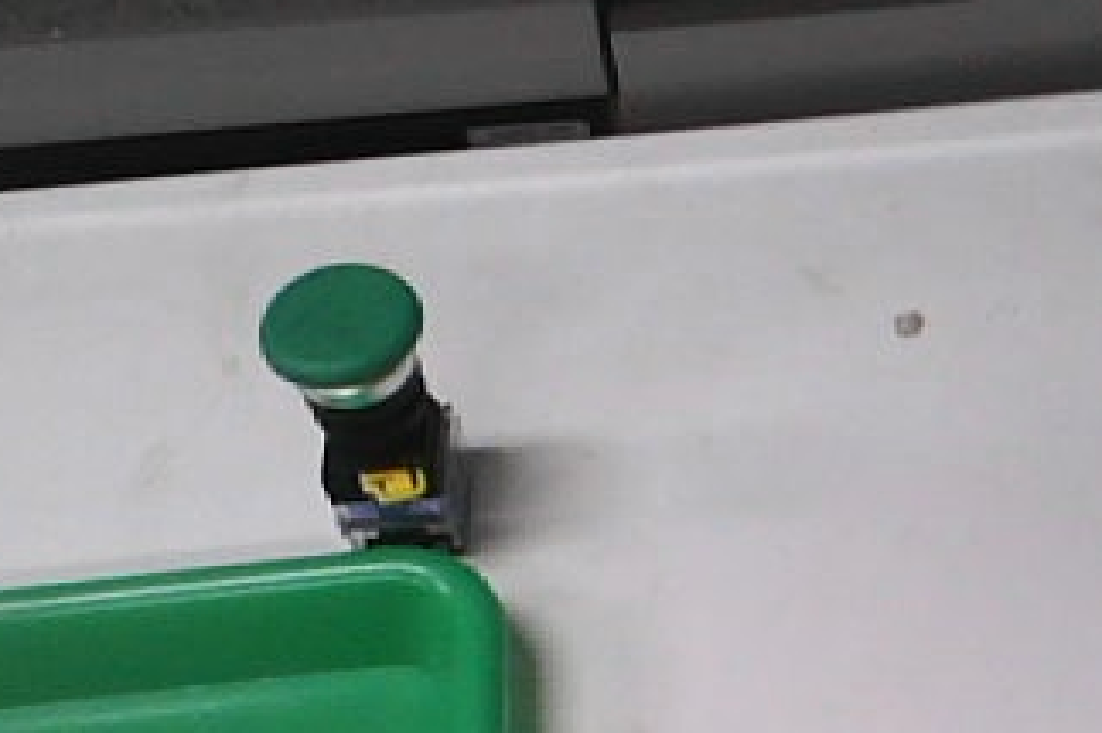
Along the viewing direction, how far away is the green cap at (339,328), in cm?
~38.5 centimeters
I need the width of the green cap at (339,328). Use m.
~0.037 meters
